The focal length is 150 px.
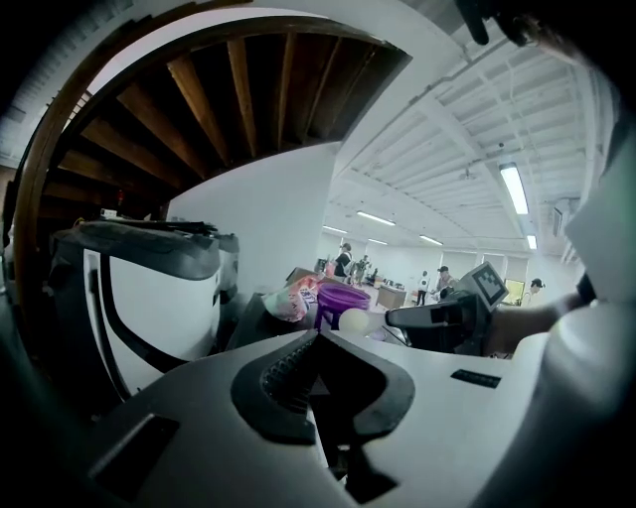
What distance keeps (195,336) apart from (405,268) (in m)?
5.939

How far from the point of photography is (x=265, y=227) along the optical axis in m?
1.514

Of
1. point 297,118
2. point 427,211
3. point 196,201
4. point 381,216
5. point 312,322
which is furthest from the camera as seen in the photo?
point 381,216

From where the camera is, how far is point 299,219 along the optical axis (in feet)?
5.296

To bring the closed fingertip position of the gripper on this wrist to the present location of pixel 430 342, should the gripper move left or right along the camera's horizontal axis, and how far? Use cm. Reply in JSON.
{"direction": "right", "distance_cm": 15.8}

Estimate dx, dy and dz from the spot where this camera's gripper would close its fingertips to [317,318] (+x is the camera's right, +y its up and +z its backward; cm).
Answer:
(-0.4, -13.6, -31.9)

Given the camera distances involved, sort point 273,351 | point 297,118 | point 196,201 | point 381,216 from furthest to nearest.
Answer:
point 381,216 > point 196,201 > point 297,118 > point 273,351

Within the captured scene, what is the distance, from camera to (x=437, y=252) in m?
4.741

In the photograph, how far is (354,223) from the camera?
4479 mm

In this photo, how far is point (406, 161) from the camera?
5.676 feet

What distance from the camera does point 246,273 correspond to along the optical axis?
1509 mm

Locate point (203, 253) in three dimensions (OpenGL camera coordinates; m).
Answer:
(-0.366, 0.008, -0.421)

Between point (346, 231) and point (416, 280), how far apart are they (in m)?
3.081

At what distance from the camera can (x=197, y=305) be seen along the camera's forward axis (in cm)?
38.3

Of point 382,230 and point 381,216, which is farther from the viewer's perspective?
point 382,230

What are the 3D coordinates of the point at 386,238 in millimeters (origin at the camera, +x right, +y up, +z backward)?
(2385, 589, -4830)

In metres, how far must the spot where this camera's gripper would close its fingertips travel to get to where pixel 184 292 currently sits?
0.441

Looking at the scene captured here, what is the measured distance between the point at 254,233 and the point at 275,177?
64.7cm

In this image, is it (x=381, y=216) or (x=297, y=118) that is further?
(x=381, y=216)

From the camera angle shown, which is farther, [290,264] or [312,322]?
[290,264]

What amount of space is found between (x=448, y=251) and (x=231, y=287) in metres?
6.730

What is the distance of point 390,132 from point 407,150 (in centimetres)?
38.7

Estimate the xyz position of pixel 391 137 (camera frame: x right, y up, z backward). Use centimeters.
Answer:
(88.7, 140.8, -139.6)

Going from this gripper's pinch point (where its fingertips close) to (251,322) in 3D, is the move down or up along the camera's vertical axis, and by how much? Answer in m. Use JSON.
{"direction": "down", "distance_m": 0.167}

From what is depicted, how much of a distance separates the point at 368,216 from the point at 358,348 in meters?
4.261

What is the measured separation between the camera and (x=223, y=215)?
137.0 centimetres

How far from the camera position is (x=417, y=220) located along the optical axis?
11.786 ft
